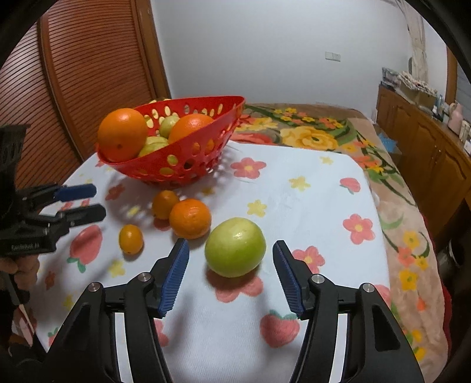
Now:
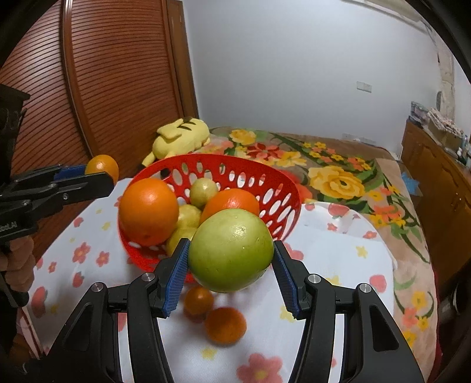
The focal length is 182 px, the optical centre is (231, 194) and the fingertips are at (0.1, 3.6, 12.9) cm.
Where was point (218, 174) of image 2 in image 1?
[183, 114]
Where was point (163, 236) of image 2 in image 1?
[135, 146]
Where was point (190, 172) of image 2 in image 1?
[159, 116]
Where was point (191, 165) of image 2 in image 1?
[160, 111]
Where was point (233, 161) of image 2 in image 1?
[196, 102]
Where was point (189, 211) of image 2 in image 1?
[158, 138]
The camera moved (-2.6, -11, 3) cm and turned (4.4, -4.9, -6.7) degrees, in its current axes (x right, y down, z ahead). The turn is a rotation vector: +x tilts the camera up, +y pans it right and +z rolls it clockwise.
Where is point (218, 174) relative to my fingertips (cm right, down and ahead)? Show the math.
In image 1: (183, 114)
Lens distortion: too large to triangulate
Depth ≈ 32.8 cm
Right of the camera = (x - centre x) · depth / focal length = (218 - 231) · 32.8 / 182 = -2.3 cm
Down from the camera = (y - centre y) · depth / focal length = (174 - 194) · 32.8 / 182 = -3.6 cm
Offset = (right, down, depth) - fingertips = (-2.3, -3.6, 32.8) - (0.1, 3.6, 12.9) = (-2.4, -7.2, 19.9) cm
Between the fingers? no
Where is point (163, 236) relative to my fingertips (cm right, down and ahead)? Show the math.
In image 1: (135, 146)
Lens distortion: too large to triangulate
Depth ≈ 19.7 cm
Right of the camera ≈ -7.8 cm
Down from the camera ≈ 4.8 cm
Offset = (right, down, depth) - fingertips = (-7.8, 4.8, 19.7) - (0.1, 3.6, 12.9) = (-7.9, 1.2, 6.8) cm
Between the fingers? no
